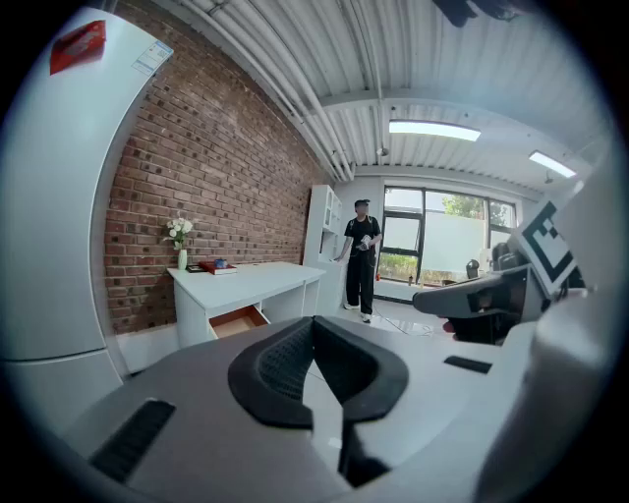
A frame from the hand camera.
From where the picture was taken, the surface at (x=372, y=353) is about 2.4 inches away.
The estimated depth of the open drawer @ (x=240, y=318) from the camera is 29.1 inches.
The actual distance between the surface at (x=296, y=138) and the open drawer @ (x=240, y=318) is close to 83.3 inches.
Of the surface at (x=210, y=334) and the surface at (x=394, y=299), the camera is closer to the surface at (x=210, y=334).
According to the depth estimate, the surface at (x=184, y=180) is 27.9 inches from the camera.
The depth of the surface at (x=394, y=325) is 70.5 inches.
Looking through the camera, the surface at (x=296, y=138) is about 66.8 inches away.
